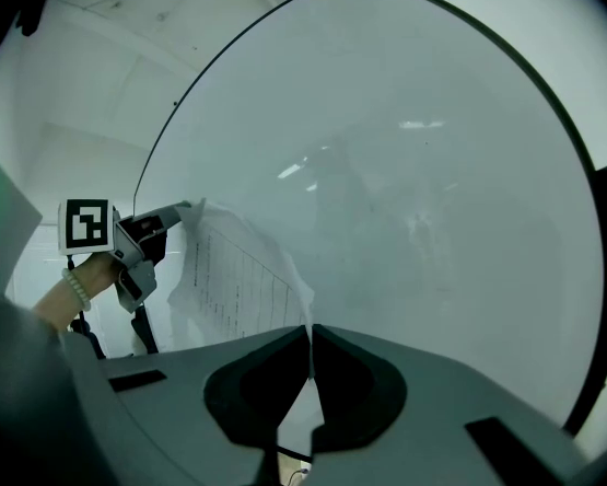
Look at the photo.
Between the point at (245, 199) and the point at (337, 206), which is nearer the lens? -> the point at (337, 206)
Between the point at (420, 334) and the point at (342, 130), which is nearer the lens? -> the point at (420, 334)
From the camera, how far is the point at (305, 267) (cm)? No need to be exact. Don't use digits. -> fourteen centimetres
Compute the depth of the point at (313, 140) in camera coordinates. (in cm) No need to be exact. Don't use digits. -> fourteen centimetres
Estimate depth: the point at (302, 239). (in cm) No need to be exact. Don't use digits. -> fourteen centimetres
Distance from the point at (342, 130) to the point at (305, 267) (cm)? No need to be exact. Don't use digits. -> twelve centimetres
